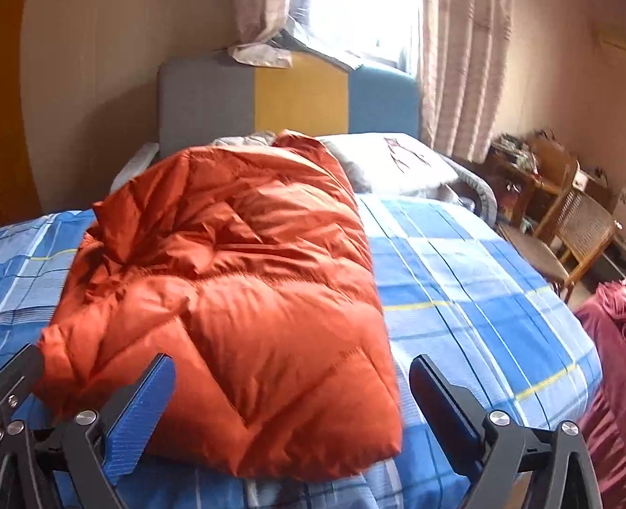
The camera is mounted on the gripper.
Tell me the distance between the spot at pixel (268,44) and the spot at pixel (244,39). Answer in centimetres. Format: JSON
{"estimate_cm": 10.5}

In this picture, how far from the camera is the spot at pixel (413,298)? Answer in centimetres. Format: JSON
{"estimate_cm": 34.3}

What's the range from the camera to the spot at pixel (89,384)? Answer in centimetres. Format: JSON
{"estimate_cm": 9.0}

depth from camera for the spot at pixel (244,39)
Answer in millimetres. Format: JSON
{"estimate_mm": 958}

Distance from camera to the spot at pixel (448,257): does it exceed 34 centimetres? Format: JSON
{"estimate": true}

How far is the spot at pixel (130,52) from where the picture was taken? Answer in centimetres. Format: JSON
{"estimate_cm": 96.7}

